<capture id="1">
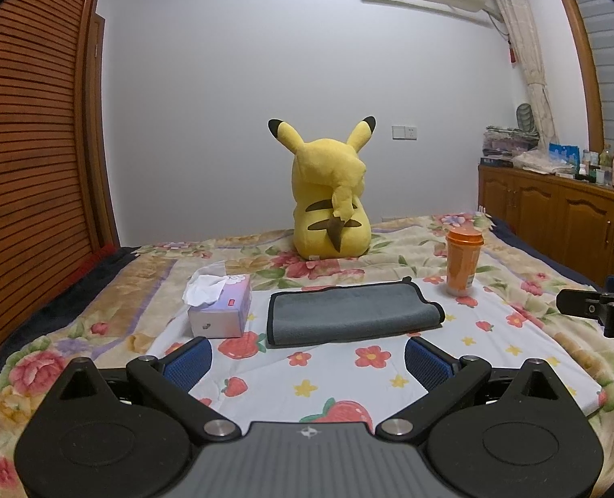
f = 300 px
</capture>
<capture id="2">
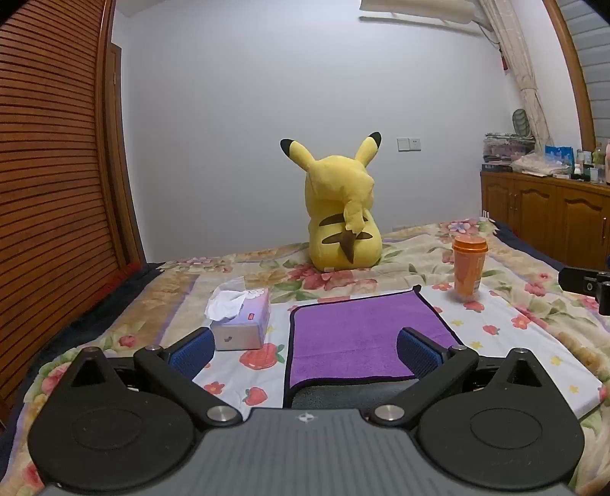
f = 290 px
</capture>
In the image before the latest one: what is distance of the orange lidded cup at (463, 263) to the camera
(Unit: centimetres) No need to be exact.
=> 54 cm
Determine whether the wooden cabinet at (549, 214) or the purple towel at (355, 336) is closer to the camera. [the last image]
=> the purple towel
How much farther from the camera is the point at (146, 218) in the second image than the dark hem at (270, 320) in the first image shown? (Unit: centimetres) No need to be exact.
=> 127 cm
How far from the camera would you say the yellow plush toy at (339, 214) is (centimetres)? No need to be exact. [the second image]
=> 84 cm
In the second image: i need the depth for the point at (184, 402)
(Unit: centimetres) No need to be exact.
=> 6 cm
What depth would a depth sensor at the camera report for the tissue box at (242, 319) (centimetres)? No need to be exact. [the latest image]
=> 48 cm
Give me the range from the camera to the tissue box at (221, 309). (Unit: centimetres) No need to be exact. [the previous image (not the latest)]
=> 47 cm
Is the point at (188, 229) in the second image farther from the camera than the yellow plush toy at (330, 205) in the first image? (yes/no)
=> yes
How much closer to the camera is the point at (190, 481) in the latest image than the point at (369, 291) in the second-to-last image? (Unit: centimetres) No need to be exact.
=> 57 cm
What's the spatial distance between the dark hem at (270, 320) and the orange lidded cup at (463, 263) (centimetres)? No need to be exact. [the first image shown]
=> 39 cm
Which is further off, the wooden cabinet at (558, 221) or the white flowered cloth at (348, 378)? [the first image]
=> the wooden cabinet
